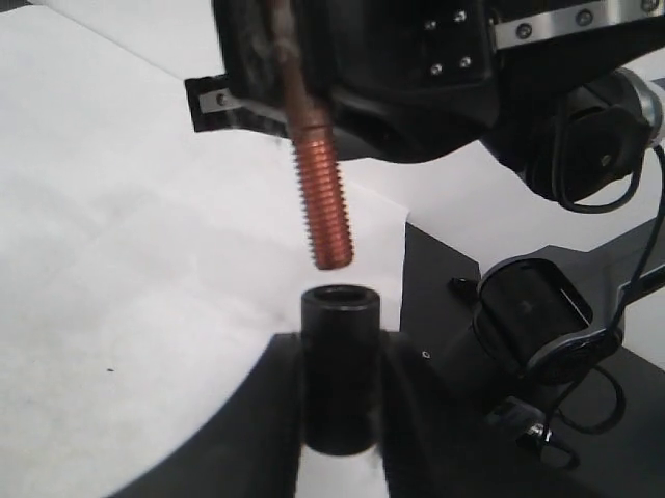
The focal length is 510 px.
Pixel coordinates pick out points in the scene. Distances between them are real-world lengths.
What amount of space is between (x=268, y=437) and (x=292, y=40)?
0.086m

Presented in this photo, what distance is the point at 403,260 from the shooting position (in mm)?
650

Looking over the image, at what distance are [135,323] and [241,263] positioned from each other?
13.5 centimetres

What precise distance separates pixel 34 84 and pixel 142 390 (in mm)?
387

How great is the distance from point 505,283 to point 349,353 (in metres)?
0.260

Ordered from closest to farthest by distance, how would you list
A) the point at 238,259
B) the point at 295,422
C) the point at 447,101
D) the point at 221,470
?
the point at 221,470 → the point at 295,422 → the point at 447,101 → the point at 238,259

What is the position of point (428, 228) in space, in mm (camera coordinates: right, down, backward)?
(150, -3, -740)

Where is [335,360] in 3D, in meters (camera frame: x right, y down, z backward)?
(0.002, 0.027, -0.104)

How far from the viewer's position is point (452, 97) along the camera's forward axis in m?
0.147

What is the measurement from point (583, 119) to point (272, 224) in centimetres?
40.4

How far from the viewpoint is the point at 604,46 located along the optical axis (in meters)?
0.161

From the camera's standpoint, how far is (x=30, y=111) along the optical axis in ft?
1.710

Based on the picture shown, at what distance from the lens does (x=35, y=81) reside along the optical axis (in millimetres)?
565

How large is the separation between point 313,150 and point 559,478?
0.272 ft

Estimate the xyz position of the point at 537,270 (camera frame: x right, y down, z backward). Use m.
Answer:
(0.140, 0.026, -0.338)

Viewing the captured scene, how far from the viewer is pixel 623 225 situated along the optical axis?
66.9 centimetres

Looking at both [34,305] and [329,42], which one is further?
[34,305]

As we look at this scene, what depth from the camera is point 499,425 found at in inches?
14.49

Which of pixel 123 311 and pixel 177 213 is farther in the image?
pixel 177 213

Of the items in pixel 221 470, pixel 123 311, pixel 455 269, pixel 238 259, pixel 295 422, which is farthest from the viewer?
pixel 455 269

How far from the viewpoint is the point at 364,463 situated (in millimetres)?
404

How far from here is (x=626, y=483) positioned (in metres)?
0.481

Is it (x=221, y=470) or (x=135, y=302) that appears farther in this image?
(x=135, y=302)
